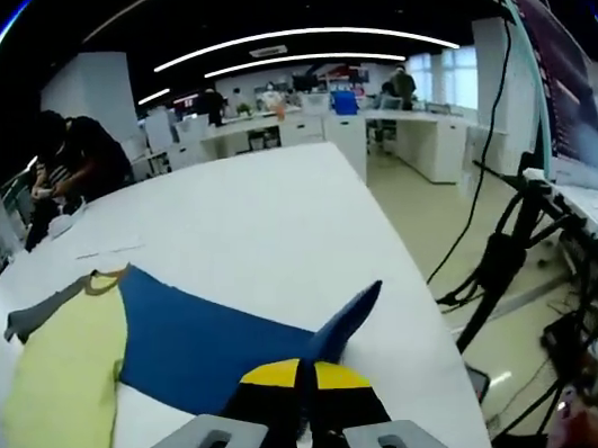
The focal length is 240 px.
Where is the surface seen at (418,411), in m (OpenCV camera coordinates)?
(0.087, 0.131, 0.115)

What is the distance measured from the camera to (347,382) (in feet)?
0.256

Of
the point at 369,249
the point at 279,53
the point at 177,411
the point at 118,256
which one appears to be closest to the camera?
the point at 177,411

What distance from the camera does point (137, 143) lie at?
2.054 meters

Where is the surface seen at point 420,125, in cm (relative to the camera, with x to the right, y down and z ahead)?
(129.0, -109.1, 218.1)

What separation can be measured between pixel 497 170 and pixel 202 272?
11.306 ft

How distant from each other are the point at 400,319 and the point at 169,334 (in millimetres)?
234

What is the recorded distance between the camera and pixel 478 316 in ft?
1.105

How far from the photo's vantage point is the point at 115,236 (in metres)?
0.469

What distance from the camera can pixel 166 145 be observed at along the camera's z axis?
2.051m

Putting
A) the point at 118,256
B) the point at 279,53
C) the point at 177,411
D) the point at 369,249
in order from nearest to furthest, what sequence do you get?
1. the point at 177,411
2. the point at 369,249
3. the point at 118,256
4. the point at 279,53

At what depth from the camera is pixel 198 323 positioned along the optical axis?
8.45 inches

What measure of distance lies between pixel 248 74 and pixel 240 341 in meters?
5.424

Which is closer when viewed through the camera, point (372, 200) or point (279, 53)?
point (372, 200)

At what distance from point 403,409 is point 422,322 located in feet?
0.304

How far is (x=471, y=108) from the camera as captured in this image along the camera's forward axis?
8.293 ft

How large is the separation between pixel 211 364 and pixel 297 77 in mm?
5315

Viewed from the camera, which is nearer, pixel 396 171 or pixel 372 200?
pixel 372 200

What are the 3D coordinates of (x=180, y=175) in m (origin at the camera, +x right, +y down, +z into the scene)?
(-0.456, -0.199, 0.835)

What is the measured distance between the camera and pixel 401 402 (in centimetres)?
12.5

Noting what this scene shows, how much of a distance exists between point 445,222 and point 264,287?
177.9 cm

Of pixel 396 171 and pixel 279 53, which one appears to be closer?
pixel 396 171

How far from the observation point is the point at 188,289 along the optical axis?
274mm
